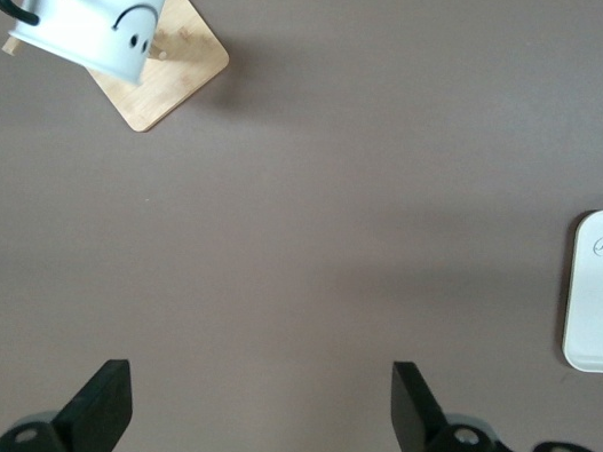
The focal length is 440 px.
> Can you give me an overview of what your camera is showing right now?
I'm looking at a mostly empty grey-brown surface, with parts of my black gripper at the bottom of the view. At the top left, a white cup with a simple face on it hangs over a light wooden base with rounded corners. At the right edge, a white object with rounded corners is partly in view.
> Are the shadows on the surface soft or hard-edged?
Mostly soft and diffuse
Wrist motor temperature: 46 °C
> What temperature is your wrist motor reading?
46 °C
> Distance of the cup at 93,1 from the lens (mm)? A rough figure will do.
Approximately 280 mm
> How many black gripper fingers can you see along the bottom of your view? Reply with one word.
Two
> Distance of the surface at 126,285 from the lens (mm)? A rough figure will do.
Approximately 620 mm
